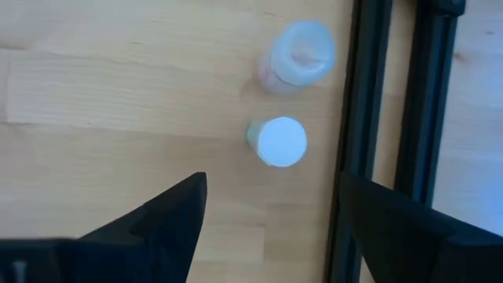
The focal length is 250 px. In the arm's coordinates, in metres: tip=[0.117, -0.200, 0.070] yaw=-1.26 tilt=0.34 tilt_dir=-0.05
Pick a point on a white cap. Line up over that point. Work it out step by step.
White cap: at (280, 141)
Going straight down, the gripper lands at: (251, 159)
Offset right in the picture ≈ 0.006 m
Offset up in the picture ≈ 0.017 m
Picture right, in the arm's axes = (cos(yaw), sin(yaw)) = (cos(-1.26), sin(-1.26)) = (0.306, -0.952)
Picture up, in the arm's axes = (-sin(yaw), cos(yaw)) = (0.952, 0.306)
Move = offset right × picture right + offset up × picture up = 0.006 × (0.306, -0.952) + 0.017 × (0.952, 0.306) = (0.018, -0.001) m
Goal = tip + move = (0.117, -0.200) + (0.018, -0.001) = (0.135, -0.201) m
Distance to move = √(0.018² + (-0.001)²) = 0.018 m
Lined up already (within 0.02 m)? 0.018 < 0.02, so yes
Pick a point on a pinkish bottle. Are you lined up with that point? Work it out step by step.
Pinkish bottle: at (297, 57)
Going straight down, the gripper lands at: (251, 159)
Offset right in the picture ≈ 0.015 m
Offset up in the picture ≈ 0.060 m
Picture right, in the arm's axes = (cos(yaw), sin(yaw)) = (cos(-1.26), sin(-1.26)) = (0.306, -0.952)
Picture up, in the arm's axes = (-sin(yaw), cos(yaw)) = (0.952, 0.306)
Move = offset right × picture right + offset up × picture up = 0.015 × (0.306, -0.952) + 0.060 × (0.952, 0.306) = (0.062, 0.004) m
Goal = tip + move = (0.117, -0.200) + (0.062, 0.004) = (0.179, -0.196) m
Distance to move = √(0.062² + 0.004²) = 0.062 m
Lined up (within 0.02 m)? 0.062 ≥ 0.02, so no
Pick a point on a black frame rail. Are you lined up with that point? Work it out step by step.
Black frame rail: at (365, 118)
Going straight down, the gripper lands at: (251, 159)
Offset right in the picture ≈ 0.081 m
Offset up in the picture ≈ 0.032 m
Picture right, in the arm's axes = (cos(yaw), sin(yaw)) = (cos(-1.26), sin(-1.26)) = (0.306, -0.952)
Picture up, in the arm's axes = (-sin(yaw), cos(yaw)) = (0.952, 0.306)
Move = offset right × picture right + offset up × picture up = 0.081 × (0.306, -0.952) + 0.032 × (0.952, 0.306) = (0.055, -0.067) m
Goal = tip + move = (0.117, -0.200) + (0.055, -0.067) = (0.172, -0.267) m
Distance to move = √(0.055² + (-0.067)²) = 0.087 m
Lined up (within 0.02 m)? 0.087 ≥ 0.02, so no
